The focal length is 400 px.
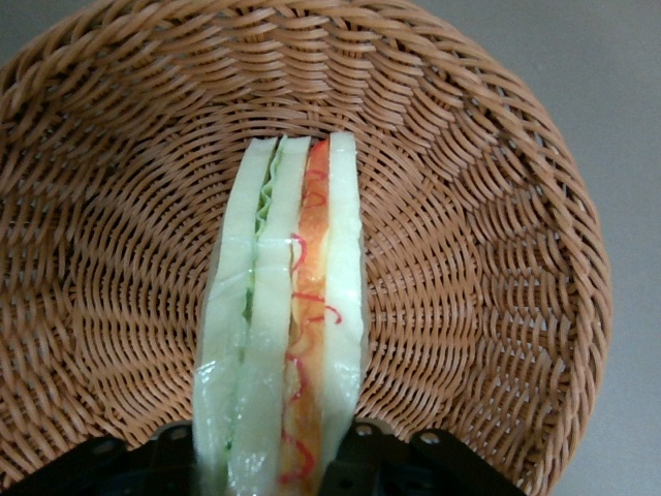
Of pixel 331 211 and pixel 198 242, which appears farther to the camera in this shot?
pixel 198 242

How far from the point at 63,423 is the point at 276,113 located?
185 millimetres

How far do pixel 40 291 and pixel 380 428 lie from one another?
17.5 centimetres

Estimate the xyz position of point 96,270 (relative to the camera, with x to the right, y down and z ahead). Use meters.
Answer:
(-0.119, 0.008, 0.201)

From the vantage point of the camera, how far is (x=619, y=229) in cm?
22.3

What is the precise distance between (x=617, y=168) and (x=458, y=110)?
113 mm

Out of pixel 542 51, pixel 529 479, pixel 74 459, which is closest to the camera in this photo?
pixel 74 459

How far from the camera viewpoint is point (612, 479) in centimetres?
24.4

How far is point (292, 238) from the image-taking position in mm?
131

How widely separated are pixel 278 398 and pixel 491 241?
0.139 m

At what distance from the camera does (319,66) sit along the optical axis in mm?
169

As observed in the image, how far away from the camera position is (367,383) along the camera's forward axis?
0.222 metres

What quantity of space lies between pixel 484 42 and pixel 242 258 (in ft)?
0.566

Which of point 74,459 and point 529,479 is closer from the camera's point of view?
point 74,459

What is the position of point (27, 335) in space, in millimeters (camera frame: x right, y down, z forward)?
(-146, 39, 190)

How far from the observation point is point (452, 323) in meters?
0.214

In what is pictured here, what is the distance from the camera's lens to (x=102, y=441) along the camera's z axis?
10.4cm

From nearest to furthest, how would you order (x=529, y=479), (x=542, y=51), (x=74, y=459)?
(x=74, y=459)
(x=529, y=479)
(x=542, y=51)

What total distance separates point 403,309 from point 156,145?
150 mm

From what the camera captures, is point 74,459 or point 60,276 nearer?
point 74,459

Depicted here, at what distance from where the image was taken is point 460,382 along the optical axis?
8.74 inches

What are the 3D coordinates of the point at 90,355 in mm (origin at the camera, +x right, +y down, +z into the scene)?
(-126, 53, 206)

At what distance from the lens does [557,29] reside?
0.679ft
